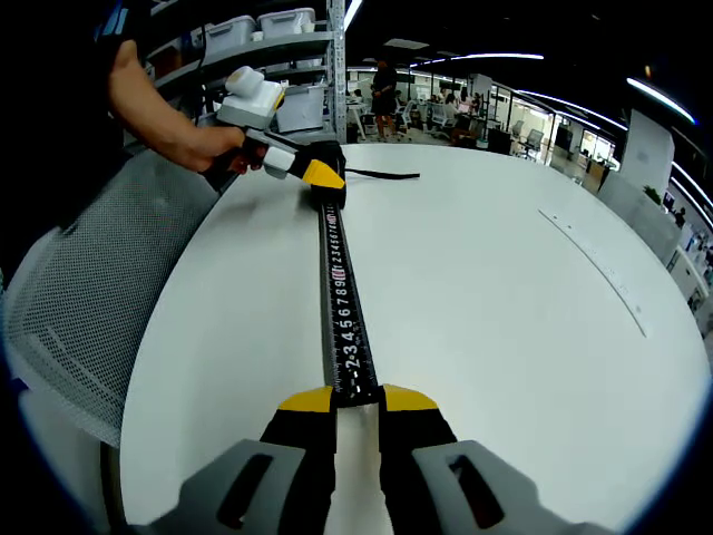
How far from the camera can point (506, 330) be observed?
0.16 meters

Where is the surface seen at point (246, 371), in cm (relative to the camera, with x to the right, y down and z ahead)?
(-7.9, 6.7, 14.1)

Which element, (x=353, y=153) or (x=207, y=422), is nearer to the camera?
(x=207, y=422)

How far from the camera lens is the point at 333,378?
120mm

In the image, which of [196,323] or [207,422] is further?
[196,323]

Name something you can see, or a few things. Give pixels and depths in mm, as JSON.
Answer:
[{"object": "extended blade", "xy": [340, 302], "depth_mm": 169}]

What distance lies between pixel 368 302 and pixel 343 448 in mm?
112

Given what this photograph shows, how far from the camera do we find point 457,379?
137mm

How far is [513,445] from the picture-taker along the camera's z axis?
9.6 cm

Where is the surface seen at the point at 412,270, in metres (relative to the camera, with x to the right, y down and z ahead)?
(0.048, -0.005, 0.214)

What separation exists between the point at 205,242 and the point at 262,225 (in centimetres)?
8.2

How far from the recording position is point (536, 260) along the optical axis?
0.23 m

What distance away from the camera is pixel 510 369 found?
0.448 ft

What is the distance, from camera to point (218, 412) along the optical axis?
0.12m

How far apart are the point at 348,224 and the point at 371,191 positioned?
0.346ft

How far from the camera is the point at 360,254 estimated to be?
0.23 metres

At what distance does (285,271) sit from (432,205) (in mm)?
220

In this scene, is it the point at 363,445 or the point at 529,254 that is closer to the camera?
the point at 363,445
